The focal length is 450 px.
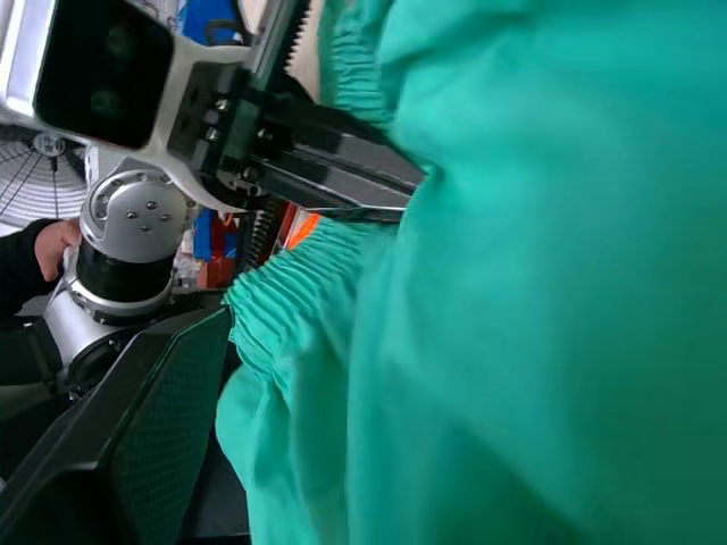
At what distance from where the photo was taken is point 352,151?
4.56 inches

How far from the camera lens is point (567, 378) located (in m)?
0.08

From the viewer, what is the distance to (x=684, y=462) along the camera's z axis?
0.220ft

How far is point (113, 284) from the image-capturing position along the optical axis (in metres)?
0.26

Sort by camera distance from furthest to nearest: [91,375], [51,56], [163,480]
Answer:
[91,375]
[51,56]
[163,480]

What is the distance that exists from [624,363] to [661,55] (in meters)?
0.06

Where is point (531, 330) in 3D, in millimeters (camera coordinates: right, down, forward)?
(31, 11, 82)

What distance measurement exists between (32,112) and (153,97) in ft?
0.11

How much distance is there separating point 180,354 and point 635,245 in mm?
79

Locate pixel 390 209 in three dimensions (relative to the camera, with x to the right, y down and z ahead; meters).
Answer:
(0.006, -0.015, 0.107)

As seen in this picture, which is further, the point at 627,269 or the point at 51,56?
the point at 51,56

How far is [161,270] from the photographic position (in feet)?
0.89

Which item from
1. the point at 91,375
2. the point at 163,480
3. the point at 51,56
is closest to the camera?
the point at 163,480

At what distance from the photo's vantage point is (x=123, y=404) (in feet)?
0.20

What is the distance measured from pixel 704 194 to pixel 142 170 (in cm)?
22.1

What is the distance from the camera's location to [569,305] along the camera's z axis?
0.08 metres

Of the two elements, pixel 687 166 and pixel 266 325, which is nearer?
pixel 687 166

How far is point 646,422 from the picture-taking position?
0.07 metres

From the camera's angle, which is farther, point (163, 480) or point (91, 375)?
point (91, 375)

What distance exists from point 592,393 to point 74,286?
29.3cm

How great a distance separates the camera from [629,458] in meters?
0.07

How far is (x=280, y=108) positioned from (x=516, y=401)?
4.28 inches

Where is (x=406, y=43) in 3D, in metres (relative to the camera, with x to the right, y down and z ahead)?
(0.010, -0.053, 0.104)
